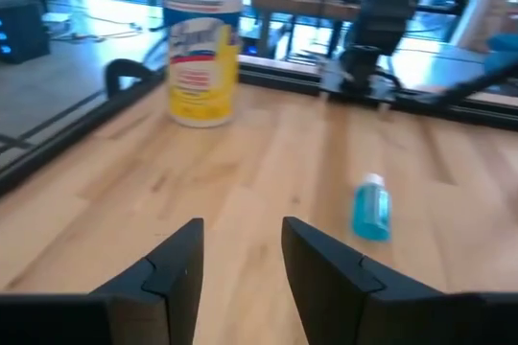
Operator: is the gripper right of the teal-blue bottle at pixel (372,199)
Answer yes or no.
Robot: no
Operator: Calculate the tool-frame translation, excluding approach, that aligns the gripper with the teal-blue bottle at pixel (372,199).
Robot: right: 15.4 cm / down: 8.2 cm
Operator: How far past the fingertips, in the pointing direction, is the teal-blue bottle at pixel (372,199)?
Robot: about 20.5 cm
